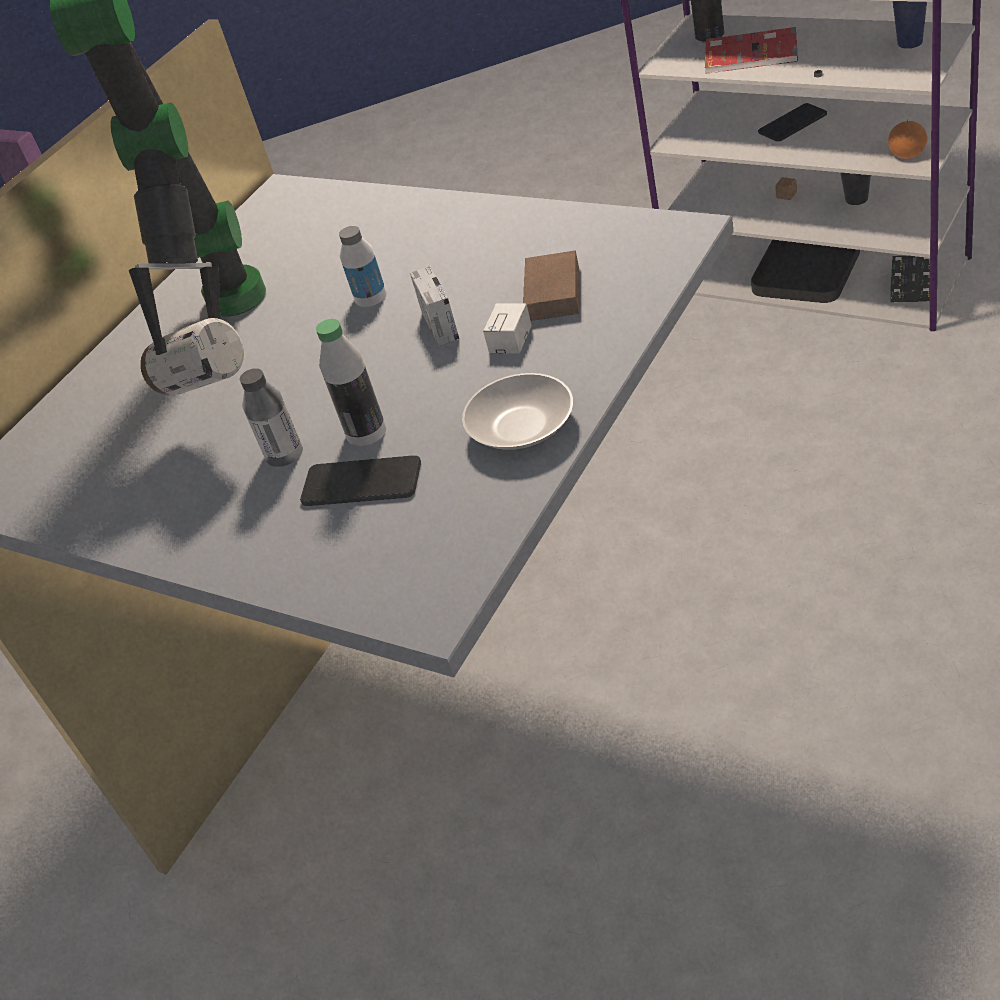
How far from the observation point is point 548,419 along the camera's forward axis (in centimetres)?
167.5

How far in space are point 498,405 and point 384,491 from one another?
191mm

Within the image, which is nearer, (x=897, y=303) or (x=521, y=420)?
(x=521, y=420)

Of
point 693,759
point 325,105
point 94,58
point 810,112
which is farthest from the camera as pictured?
point 325,105

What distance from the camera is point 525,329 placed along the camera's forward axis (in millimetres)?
1808

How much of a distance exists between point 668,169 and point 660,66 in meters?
0.823

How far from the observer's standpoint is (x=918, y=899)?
6.865 feet

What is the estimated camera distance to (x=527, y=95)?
4301mm

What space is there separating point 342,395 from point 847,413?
1.576 m

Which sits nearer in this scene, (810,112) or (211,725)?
(211,725)

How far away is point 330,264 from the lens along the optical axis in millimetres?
2055

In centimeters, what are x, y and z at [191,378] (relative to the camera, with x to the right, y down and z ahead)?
(-38.7, -15.2, 168.7)

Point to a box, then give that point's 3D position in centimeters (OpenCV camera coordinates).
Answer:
(507, 328), at (1.0, -22.6, 177.3)

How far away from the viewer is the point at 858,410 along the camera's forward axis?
9.582 ft

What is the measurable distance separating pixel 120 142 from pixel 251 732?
1250 mm

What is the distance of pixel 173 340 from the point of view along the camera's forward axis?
1.689m

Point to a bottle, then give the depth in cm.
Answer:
(349,386), 165.5 cm

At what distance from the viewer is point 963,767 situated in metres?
2.242

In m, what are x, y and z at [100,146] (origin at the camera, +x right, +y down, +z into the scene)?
(-0.585, -0.518, 1.973)
